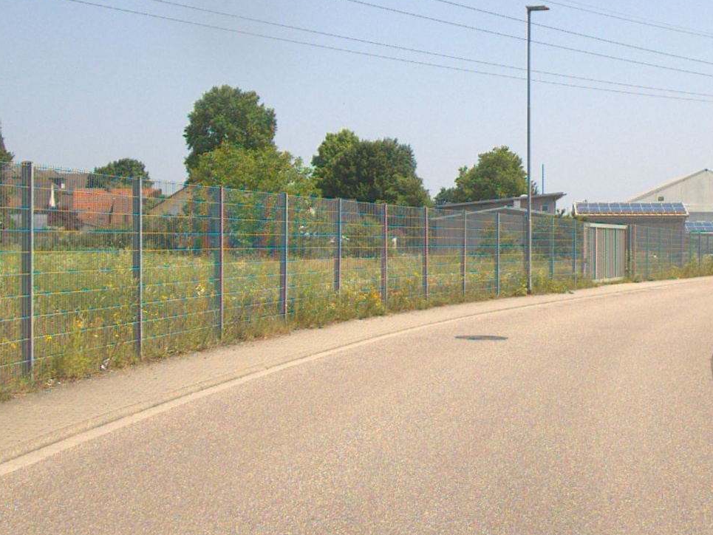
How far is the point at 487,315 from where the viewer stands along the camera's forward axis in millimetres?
23712

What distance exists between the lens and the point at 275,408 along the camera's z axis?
10.8 metres

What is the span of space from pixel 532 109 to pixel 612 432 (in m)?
23.8

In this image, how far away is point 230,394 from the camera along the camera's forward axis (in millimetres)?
11677

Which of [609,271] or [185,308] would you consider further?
[609,271]

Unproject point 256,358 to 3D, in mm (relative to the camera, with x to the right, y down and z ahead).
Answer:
(-1218, 1056, 14687)

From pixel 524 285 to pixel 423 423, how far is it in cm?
2243

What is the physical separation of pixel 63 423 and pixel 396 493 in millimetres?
3480

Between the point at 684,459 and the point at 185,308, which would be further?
the point at 185,308

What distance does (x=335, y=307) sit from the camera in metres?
19.6

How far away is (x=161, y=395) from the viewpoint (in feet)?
37.3

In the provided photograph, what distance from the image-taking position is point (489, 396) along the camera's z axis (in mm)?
11735

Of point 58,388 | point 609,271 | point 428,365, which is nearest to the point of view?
point 58,388

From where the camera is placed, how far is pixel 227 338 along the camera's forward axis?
54.2 feet

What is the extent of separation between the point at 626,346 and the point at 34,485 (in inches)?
450

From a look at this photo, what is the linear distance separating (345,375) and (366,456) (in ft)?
16.3

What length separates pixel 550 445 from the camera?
29.4 feet

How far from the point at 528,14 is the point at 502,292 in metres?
7.51

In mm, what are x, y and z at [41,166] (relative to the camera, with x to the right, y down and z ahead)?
(-3062, -943, 11885)

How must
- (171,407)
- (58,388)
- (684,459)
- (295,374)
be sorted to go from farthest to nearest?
(295,374), (58,388), (171,407), (684,459)

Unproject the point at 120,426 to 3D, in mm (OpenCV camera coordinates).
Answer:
(-1860, 1202, 9645)

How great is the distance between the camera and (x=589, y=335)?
758 inches

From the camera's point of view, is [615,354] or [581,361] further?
[615,354]
